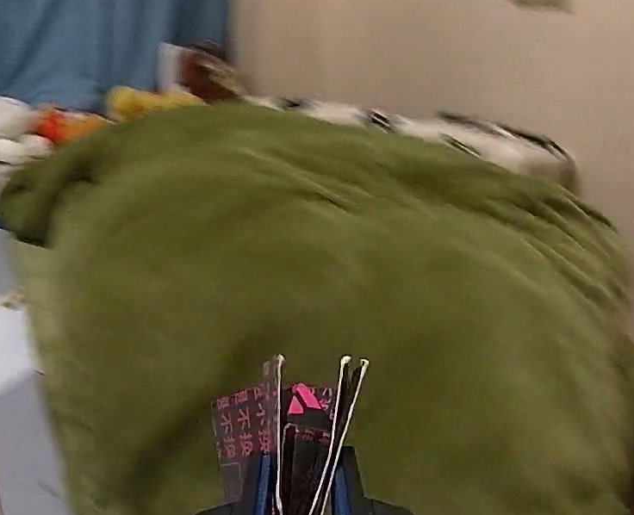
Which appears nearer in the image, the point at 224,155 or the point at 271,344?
the point at 271,344

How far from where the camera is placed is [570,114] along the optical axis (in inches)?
43.38

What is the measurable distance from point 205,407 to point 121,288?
12.0 cm

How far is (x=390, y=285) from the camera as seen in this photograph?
34.1cm

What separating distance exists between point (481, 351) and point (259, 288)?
0.494 ft

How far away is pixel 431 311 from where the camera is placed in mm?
320

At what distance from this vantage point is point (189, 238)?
1.325 ft

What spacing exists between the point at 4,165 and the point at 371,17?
1.226 metres

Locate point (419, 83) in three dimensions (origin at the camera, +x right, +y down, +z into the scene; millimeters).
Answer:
(297, -515, 1479)

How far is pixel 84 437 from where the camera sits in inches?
12.24

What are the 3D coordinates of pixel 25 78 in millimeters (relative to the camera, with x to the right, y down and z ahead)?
(-1141, -759, 1806)

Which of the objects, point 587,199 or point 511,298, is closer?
point 511,298

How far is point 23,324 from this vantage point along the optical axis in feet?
2.285

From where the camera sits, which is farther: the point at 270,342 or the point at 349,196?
the point at 349,196

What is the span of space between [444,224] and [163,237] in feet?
0.726

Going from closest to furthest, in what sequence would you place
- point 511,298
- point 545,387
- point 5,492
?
1. point 545,387
2. point 511,298
3. point 5,492

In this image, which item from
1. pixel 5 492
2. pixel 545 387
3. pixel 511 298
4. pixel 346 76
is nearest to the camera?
pixel 545 387

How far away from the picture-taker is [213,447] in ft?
0.986

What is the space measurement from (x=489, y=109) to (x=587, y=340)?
3.503 ft

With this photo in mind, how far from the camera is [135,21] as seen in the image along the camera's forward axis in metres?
1.929

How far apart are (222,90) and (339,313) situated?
4.716 ft

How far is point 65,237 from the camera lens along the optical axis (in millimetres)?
790

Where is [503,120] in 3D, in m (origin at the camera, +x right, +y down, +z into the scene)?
(0.469, -0.360, 1.260)
